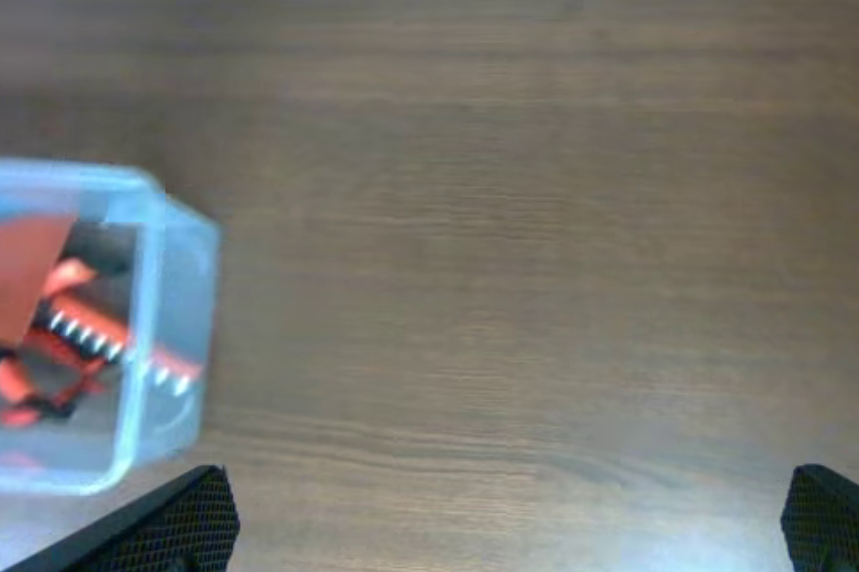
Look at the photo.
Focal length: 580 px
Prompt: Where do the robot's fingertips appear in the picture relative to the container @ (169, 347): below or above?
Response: below

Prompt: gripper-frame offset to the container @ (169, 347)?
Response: left 21.2 cm; down 11.7 cm; forward 24.2 cm

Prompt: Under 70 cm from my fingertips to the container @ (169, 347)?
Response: yep

